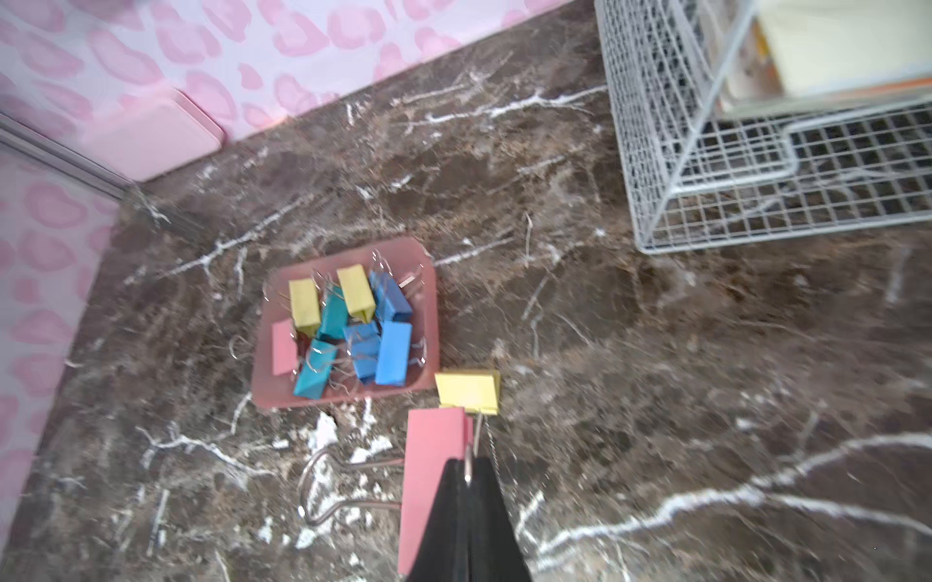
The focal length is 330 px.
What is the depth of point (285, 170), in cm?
46.2
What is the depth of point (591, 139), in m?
0.323
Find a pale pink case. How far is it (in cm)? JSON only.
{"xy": [157, 136], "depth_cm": 50.2}
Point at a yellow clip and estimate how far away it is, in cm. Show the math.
Location: (354, 283)
Edges: (349, 267), (366, 322)
Apparent size = sqrt((366 - 349)**2 + (322 - 267)**2) = 58 px
True size ~ 5.5 cm
Depth = focal length * true size / apparent size = 330 * 5.5 / 58 = 31.3 cm
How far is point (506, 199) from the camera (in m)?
0.333
